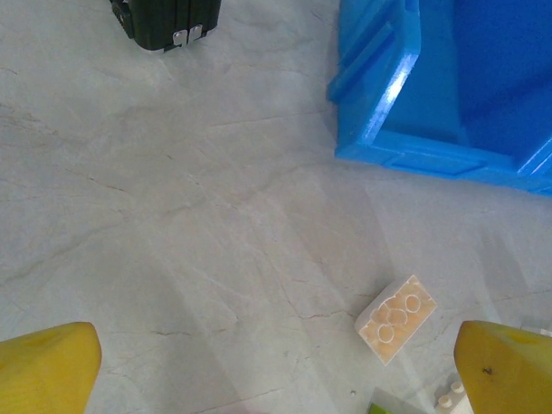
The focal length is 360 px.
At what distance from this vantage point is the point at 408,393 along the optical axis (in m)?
0.277

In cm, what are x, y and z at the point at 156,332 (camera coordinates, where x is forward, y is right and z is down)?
(23.5, -8.0, 8.3)

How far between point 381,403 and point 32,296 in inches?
10.08

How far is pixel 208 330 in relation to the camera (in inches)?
9.61

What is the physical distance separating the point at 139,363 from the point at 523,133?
32.7 centimetres

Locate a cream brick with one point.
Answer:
[394,318]

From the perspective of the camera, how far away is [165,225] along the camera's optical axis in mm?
249

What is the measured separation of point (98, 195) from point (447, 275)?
287 mm

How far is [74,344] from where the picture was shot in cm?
8.2

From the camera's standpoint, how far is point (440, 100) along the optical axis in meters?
0.340

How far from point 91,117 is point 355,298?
0.237 m

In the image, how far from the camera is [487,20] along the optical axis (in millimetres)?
325

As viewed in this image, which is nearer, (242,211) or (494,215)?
(242,211)

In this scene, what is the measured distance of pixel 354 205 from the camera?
0.295 metres

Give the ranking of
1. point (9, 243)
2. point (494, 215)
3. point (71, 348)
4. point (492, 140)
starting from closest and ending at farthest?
point (71, 348) → point (9, 243) → point (492, 140) → point (494, 215)

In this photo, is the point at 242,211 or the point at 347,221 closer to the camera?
the point at 242,211

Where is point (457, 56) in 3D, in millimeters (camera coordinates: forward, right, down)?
(356, 183, -152)

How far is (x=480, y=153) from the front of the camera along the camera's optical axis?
0.270m
